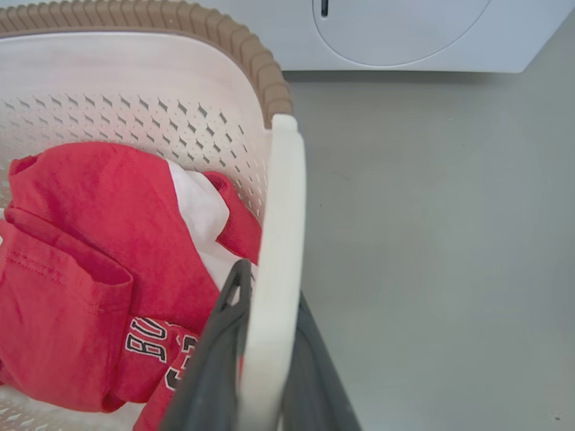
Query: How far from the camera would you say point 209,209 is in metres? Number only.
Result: 0.172
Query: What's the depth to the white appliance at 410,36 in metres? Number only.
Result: 0.208
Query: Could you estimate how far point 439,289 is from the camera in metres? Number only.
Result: 0.214
